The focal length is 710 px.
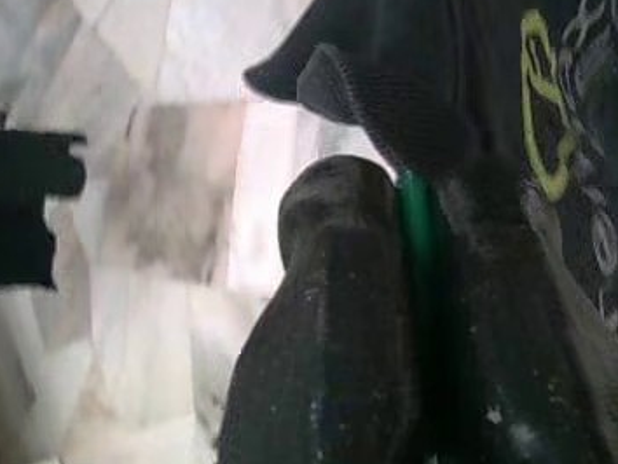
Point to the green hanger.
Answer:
(418, 246)

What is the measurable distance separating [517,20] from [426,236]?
0.453ft

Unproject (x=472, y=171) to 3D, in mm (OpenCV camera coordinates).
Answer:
(20, -7, 84)

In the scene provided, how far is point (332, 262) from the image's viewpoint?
0.066 metres

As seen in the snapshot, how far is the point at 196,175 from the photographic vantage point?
1.187m

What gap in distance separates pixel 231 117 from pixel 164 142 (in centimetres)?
17.2

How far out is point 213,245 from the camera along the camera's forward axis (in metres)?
1.176

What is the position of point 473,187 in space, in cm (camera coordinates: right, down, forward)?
(1.9, -0.5, 8.1)

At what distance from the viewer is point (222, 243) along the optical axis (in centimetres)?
116.2

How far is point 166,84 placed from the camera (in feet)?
3.985

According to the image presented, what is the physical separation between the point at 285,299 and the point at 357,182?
20 millimetres

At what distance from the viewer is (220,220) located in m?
1.160

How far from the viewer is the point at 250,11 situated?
3.494ft

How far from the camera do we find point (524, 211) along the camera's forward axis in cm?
7.6

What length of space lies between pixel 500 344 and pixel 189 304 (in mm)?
1201
